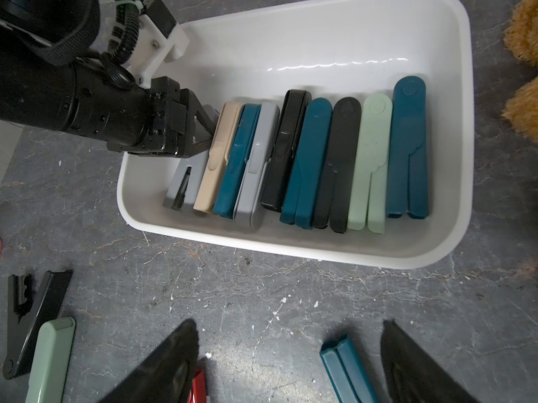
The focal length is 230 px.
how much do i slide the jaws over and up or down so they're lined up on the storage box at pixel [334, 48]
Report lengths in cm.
right: 4.8 cm; up: 12.1 cm
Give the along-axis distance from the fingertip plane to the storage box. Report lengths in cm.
25.7 cm
